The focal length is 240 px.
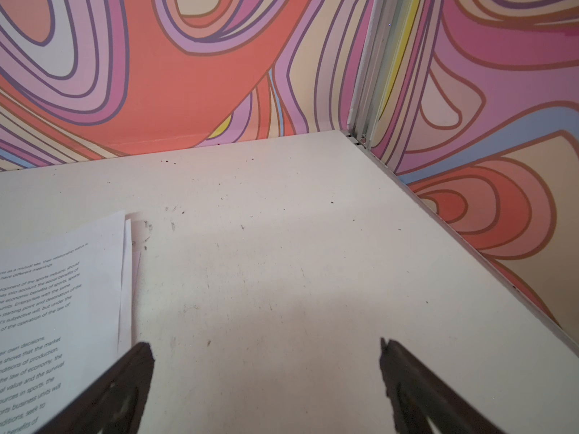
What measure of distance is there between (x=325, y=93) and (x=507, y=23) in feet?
0.739

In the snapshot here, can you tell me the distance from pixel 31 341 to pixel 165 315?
3.71 inches

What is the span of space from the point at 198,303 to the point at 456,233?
12.87 inches

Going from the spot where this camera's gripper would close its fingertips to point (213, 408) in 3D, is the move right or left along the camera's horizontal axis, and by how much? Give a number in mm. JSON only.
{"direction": "left", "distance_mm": 35}

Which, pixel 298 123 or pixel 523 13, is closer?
pixel 523 13

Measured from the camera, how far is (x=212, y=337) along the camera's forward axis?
173mm

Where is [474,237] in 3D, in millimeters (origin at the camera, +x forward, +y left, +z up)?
(321, -221, -23)

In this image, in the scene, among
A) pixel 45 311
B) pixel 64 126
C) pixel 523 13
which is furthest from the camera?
pixel 64 126

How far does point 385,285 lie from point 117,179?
33.5cm

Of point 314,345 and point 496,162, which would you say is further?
point 496,162

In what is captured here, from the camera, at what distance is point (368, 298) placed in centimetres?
20.7

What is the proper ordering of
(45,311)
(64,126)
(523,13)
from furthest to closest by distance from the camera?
(64,126) → (523,13) → (45,311)

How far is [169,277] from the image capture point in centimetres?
20.4

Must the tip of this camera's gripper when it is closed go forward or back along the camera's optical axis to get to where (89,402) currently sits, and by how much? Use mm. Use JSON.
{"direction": "back", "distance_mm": 33}

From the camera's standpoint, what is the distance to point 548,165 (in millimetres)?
245

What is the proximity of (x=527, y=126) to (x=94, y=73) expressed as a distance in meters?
0.498

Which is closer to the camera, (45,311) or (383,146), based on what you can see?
(45,311)

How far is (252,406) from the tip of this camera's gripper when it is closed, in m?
0.080

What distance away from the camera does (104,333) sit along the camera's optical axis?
166mm

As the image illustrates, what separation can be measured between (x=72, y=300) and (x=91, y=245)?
5.8 cm

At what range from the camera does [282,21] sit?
1.127 feet

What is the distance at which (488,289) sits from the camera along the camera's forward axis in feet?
0.728

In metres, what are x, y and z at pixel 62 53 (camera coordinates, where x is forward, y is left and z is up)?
(0.279, 0.289, 0.196)

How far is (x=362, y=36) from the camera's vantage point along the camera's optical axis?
39.0cm

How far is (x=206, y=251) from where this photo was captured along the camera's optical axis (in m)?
0.228

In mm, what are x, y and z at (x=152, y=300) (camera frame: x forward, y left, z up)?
(188, 112, -64)

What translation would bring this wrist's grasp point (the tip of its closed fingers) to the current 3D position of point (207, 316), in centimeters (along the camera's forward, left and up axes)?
(9.0, 5.3, -2.2)
